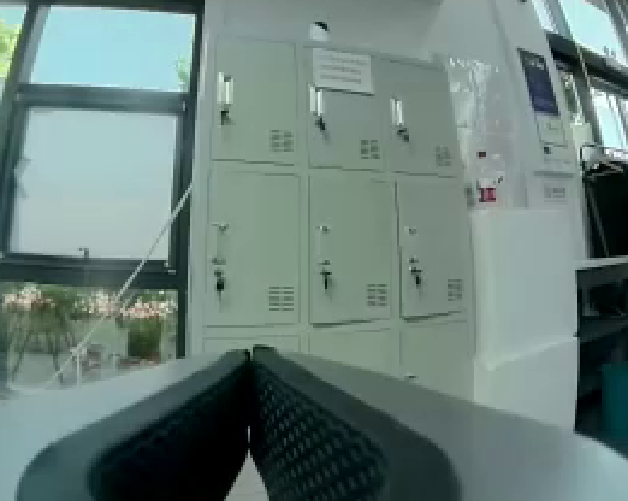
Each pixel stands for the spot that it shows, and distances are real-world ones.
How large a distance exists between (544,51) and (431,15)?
1.076 metres

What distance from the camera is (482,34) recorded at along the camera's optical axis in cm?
202.7

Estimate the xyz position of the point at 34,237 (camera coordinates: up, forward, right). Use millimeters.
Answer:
(6, 1377, -1251)

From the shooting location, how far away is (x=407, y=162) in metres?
1.173

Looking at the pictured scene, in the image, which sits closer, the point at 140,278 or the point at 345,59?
the point at 345,59

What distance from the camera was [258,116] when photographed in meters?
1.004

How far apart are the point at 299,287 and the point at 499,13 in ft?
8.088

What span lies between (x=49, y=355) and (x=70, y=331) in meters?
0.163

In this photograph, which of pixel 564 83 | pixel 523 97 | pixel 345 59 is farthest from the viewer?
pixel 564 83

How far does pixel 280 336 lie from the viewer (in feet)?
3.272

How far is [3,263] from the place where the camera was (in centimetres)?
128.3

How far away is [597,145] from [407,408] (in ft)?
10.577

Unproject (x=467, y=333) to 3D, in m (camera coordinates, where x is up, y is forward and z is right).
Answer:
(-0.285, 1.215, 0.510)

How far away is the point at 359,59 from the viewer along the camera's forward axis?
1139 mm

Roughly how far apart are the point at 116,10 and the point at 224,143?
140.8 cm

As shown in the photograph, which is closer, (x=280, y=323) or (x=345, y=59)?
(x=280, y=323)

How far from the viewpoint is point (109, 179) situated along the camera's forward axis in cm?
150.5

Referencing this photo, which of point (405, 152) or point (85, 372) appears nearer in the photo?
point (405, 152)

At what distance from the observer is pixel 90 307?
1.480 m

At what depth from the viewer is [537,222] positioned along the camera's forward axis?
1294mm

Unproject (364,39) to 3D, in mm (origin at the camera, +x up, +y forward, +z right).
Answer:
(1082, 1701, 295)

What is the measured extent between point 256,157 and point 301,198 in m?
0.176

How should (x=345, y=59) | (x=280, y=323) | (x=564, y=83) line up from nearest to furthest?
(x=280, y=323) < (x=345, y=59) < (x=564, y=83)
